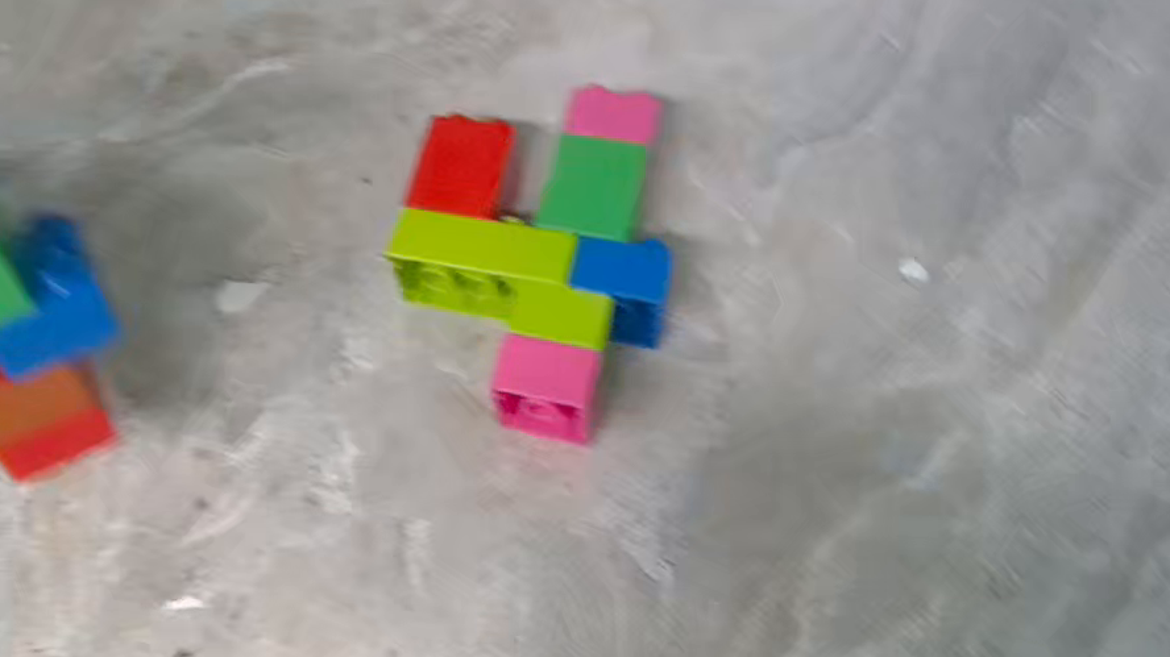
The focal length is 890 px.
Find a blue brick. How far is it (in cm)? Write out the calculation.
Pixel: (623, 269)
Endpoints: (569, 283), (667, 296)
Size in pixels = sqrt((667 - 569)**2 + (296 - 283)**2) = 99 px
True size ~ 3.3 cm
Distance from the camera = focal length * true size / size in pixels = 890 * 3.3 / 99 = 29.7 cm
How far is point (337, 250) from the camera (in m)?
0.358
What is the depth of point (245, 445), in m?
0.328
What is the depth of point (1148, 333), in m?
0.307
